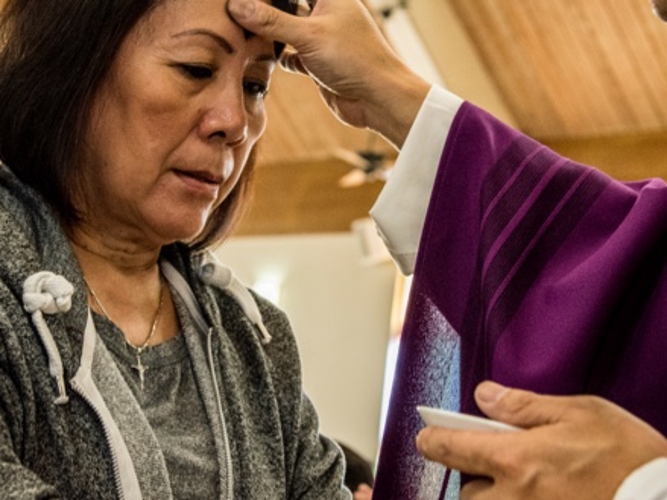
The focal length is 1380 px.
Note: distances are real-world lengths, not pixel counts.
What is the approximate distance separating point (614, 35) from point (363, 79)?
8407 mm

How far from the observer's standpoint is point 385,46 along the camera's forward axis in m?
1.80

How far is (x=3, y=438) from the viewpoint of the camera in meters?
1.41

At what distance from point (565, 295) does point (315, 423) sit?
549mm

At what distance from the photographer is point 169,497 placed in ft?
5.14

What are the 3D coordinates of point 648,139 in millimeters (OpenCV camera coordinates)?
(2367, -835, 10327)

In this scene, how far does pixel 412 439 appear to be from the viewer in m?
1.54

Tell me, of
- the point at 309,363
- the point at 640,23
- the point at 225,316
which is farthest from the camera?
the point at 309,363

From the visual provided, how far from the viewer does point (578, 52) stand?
10076 millimetres

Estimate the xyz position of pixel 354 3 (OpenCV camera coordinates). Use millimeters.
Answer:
(29, -330, 1846)

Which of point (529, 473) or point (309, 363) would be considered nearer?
point (529, 473)

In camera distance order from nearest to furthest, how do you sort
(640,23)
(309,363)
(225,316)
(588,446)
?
(588,446) → (225,316) → (640,23) → (309,363)

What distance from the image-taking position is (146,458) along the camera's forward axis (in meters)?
1.57

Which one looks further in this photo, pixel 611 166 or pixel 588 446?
pixel 611 166

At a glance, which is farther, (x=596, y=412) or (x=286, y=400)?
(x=286, y=400)

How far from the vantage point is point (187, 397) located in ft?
5.63

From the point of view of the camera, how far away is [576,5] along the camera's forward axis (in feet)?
32.0

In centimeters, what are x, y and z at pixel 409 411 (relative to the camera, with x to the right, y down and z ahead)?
(9, 18, 157)

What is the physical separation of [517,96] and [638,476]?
32.3 feet

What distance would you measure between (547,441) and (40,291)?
73cm

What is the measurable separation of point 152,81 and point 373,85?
278 mm

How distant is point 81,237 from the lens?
1.77 m

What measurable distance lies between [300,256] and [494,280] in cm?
1069
